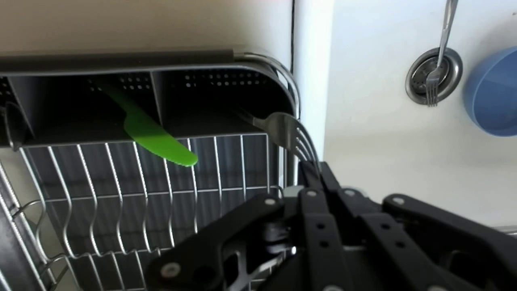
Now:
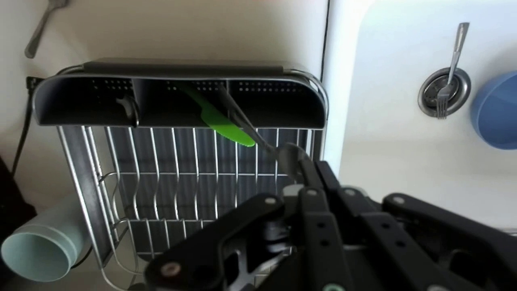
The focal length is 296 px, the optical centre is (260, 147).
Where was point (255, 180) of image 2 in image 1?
[219, 196]
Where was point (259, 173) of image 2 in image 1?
[224, 187]
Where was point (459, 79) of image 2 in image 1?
[449, 61]
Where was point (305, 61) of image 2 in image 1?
[269, 44]
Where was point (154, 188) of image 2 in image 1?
[92, 215]
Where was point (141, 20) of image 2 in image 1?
[52, 2]
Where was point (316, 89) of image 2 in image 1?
[279, 78]
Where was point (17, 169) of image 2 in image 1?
out of view
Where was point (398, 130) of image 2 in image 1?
[386, 122]
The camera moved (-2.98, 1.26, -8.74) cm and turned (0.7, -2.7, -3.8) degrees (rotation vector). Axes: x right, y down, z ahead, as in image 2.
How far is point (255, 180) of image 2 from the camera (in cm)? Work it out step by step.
In image 1: (219, 196)
Lens distortion: small
Without the rotation = (219, 196) rotated by (-0.7, 2.7, 3.8) degrees = (230, 197)
Parallax in x = 230 − 255 = -25 px
Pixels from centre = 230 − 260 = -30 px
Depth = (focal length × move right − pixels from centre × move ahead) / parallax = (296 × (-2.98) − (-30) × (-8.74)) / (-25) = (-882.08 − 262.2) / (-25) = -1144.28 / (-25) = 45.8 cm
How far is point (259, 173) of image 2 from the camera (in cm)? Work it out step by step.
In image 1: (224, 187)
Lens distortion: small
Without the rotation = (224, 187) rotated by (-0.7, 2.7, 3.8) degrees = (235, 188)
Parallax in x = 235 − 259 = -24 px
Pixels from centre = 235 − 260 = -25 px
Depth = (focal length × move right − pixels from centre × move ahead) / parallax = (296 × (-2.98) − (-25) × (-8.74)) / (-24) = (-882.08 − 218.5) / (-24) = -1100.58 / (-24) = 45.9 cm
